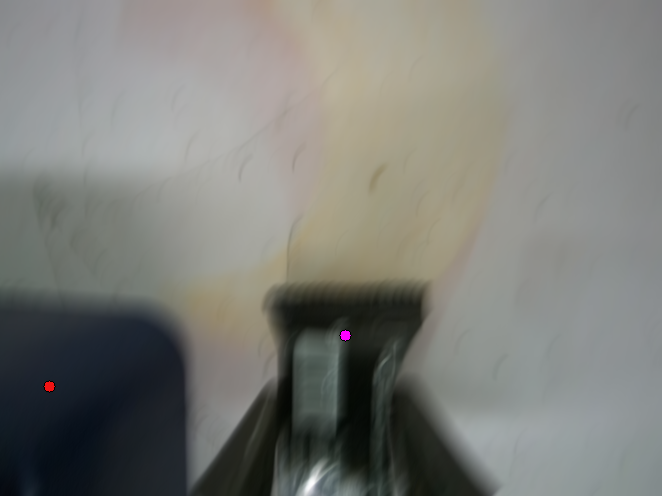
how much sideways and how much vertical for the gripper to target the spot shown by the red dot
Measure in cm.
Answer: left 6.9 cm, then up 2.9 cm
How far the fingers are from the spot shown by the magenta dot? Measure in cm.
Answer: around 2.5 cm
